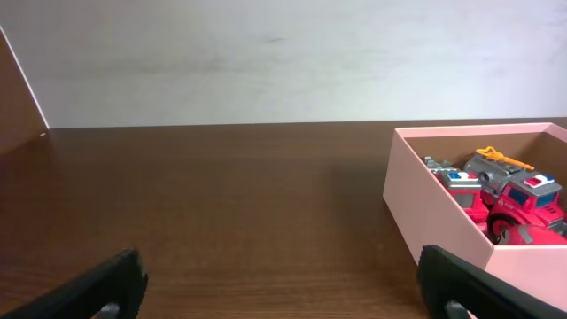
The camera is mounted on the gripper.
How far is the surface at x=109, y=16 located from the surface at x=378, y=253 (millimetres)? Tell me briefly.
614 millimetres or so.
How far is the surface at x=233, y=221 located from the surface at x=423, y=75 (millimetres)? Answer in a sentence.
It's about 472 millimetres.
How much greater is the camera distance to the surface at x=26, y=263 than to the surface at x=465, y=283 (millimetres)? Answer in a sentence.
Depth difference is 242 millimetres.
What's the camera's distance to the surface at x=188, y=120 (millimetres)? Tell me briefly.
About 635 millimetres from the camera.
For this image, is the surface at x=378, y=253 less than 200 millimetres away from the camera? Write 1 for yes and 0 for no.
0
